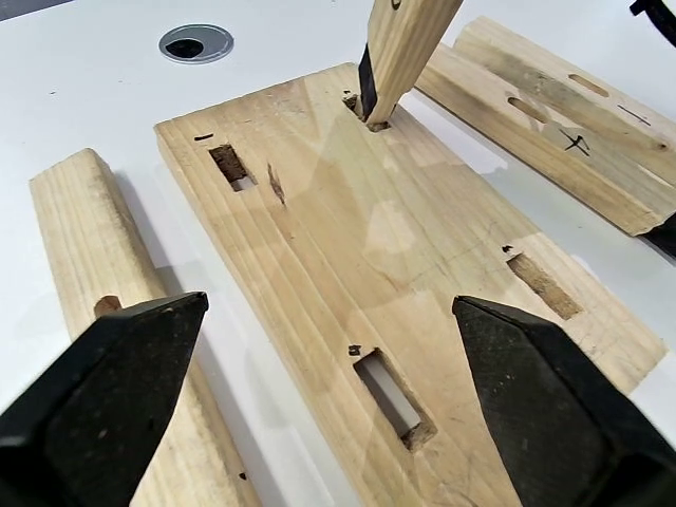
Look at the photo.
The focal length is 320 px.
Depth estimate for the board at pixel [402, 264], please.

Approximately 6 in.

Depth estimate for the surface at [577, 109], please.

Approximately 9 in.

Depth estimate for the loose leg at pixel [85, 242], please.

Approximately 6 in.

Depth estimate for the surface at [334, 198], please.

Approximately 7 in.

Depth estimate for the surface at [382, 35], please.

Approximately 7 in.

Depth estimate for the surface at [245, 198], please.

Approximately 7 in.

